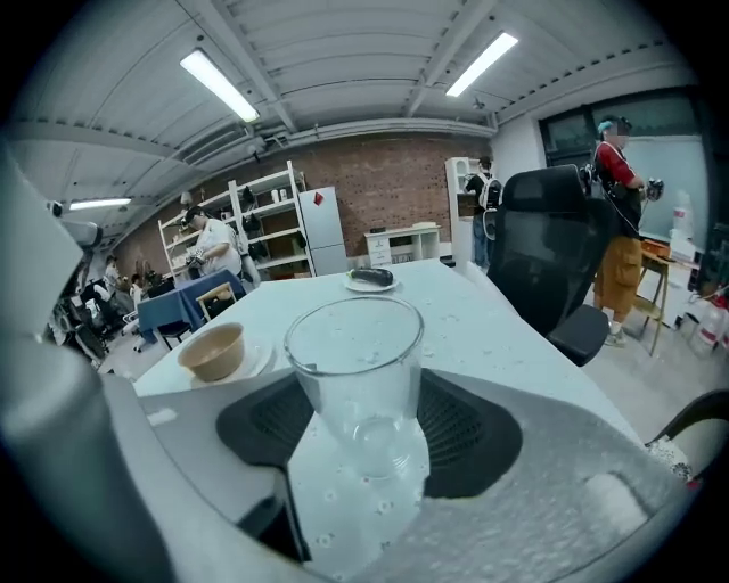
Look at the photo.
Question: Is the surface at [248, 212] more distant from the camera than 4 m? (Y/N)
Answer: N

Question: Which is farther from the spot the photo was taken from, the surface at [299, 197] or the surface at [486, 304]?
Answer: the surface at [299, 197]

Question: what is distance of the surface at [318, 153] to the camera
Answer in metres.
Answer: 2.49 m

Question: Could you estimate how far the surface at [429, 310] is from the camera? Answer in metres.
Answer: 0.31 m

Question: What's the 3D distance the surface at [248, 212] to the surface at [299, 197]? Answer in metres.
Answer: 0.81 m

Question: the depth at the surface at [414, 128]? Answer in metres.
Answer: 2.22 m

